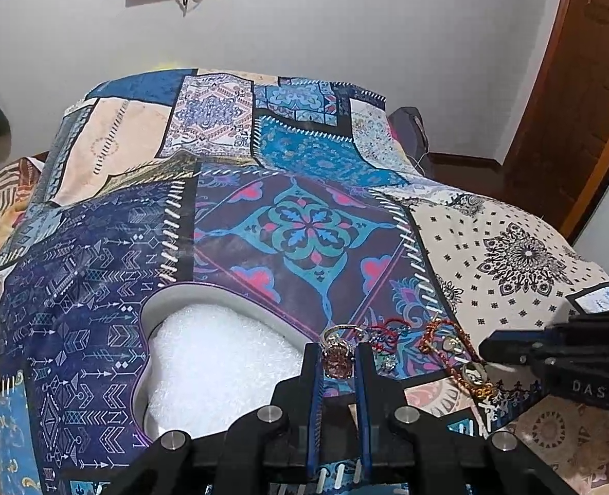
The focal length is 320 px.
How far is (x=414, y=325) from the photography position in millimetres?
224

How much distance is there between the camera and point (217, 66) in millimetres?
1198

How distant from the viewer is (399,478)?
59 mm

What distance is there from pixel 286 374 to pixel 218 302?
0.06 meters

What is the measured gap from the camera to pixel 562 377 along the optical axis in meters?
0.10

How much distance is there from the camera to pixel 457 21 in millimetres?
1214

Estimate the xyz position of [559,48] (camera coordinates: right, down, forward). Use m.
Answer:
(1.508, -1.313, 1.175)

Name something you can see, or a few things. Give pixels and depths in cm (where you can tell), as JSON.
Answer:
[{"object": "backpack", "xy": [409, 128], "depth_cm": 143.7}, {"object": "reddish stone", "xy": [337, 358], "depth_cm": 12.2}, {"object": "patchwork bedspread", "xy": [298, 231], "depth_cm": 25.3}, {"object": "wooden door", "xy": [596, 61]}, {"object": "heart-shaped box", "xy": [216, 370], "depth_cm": 14.7}, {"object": "bracelet", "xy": [458, 359]}]

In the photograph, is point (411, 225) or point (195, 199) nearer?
point (195, 199)

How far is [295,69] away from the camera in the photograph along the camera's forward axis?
1303 millimetres

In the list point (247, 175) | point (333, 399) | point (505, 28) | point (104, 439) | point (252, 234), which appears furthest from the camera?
point (505, 28)

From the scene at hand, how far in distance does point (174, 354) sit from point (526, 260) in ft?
0.98

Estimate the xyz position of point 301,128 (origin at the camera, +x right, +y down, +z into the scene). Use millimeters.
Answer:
(-11, -252, 638)

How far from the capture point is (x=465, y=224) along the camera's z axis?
0.32 meters

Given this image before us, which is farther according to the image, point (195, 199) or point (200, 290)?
point (195, 199)

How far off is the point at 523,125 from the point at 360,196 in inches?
80.95

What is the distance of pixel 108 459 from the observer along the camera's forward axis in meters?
0.11

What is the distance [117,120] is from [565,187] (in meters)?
2.06
